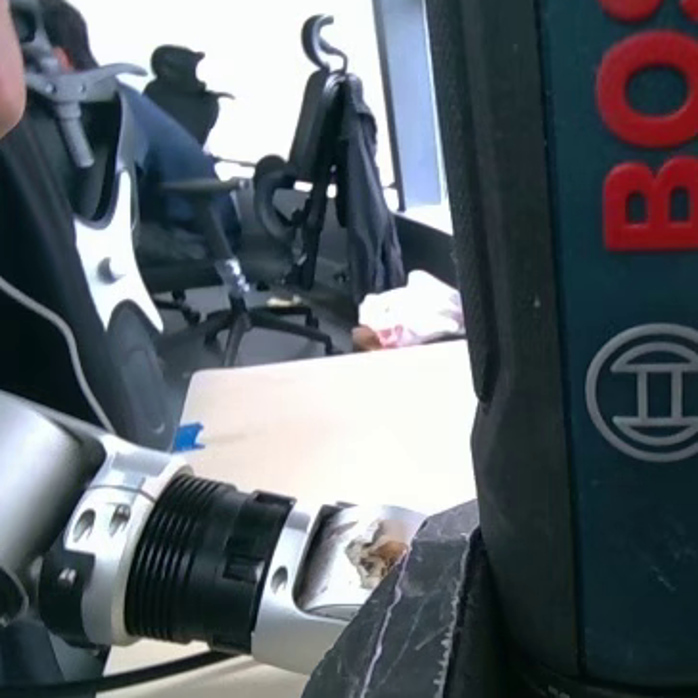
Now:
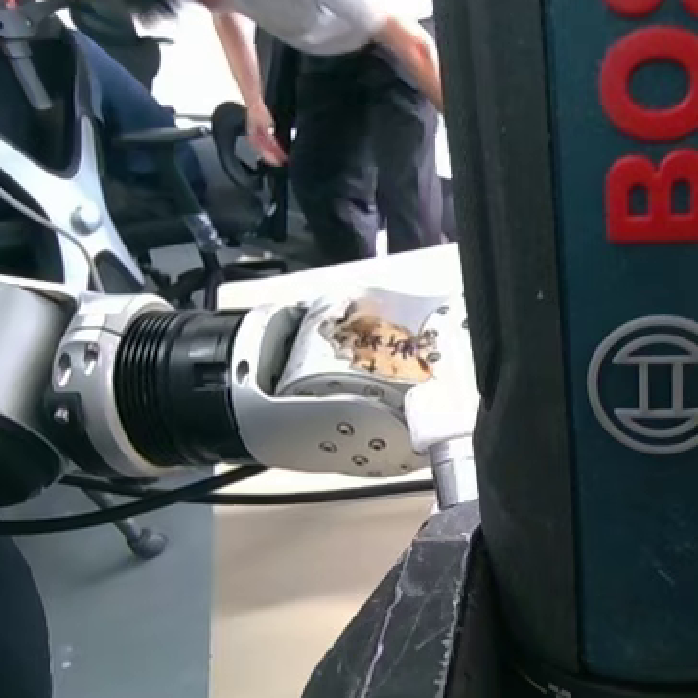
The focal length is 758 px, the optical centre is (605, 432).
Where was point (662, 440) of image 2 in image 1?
moved
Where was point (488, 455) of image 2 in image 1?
on the gripper
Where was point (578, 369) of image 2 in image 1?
moved
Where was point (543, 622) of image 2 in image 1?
on the gripper
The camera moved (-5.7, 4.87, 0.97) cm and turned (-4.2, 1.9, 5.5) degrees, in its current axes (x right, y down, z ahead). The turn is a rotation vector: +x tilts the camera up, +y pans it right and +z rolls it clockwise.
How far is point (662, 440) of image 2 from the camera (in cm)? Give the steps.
In image 1: it moved, so can't triangulate
Depth ~ 6.2 cm
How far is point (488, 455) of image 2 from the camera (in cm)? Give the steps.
In image 1: it moves with the camera, so can't triangulate
Depth ~ 6.8 cm
